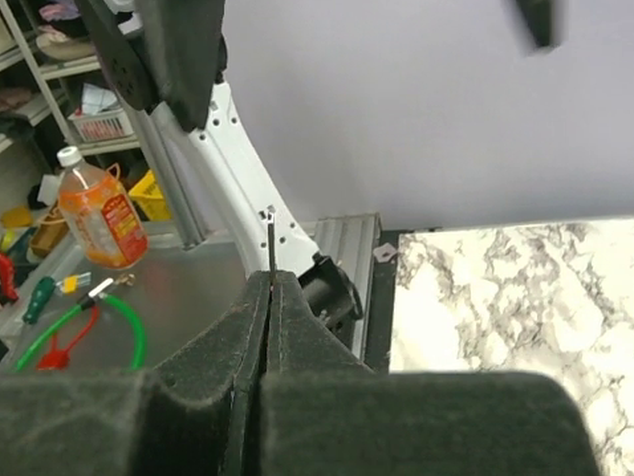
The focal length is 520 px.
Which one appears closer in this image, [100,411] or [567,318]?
[100,411]

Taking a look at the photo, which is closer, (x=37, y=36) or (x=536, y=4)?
(x=536, y=4)

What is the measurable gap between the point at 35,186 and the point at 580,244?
282.9 centimetres

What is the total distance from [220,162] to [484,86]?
14.92 inches

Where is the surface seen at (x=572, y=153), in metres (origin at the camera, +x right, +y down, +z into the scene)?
(0.334, -0.111, 0.686)

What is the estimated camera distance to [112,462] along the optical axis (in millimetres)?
31

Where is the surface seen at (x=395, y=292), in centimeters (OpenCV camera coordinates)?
(9.8, 6.7, 66.0)

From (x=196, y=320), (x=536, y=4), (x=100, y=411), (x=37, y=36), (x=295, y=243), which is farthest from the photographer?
(x=37, y=36)

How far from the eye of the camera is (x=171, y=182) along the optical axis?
0.777m

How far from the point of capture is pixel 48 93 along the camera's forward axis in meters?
2.319

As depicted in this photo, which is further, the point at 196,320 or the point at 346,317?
the point at 196,320

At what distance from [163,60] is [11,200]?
2964 mm

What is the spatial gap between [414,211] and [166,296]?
385 millimetres

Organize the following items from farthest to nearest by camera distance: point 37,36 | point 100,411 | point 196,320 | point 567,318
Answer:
1. point 37,36
2. point 196,320
3. point 567,318
4. point 100,411

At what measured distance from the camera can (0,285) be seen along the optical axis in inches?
31.72

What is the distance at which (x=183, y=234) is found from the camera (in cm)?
83.8

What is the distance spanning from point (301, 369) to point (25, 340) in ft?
2.557

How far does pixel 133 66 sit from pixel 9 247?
7.233 ft

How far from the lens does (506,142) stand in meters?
0.692

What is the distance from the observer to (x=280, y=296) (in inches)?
4.70

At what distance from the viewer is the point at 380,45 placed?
638mm

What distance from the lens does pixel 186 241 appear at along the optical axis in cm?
84.4

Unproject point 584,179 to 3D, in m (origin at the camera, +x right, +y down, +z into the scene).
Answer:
(0.358, -0.079, 0.706)
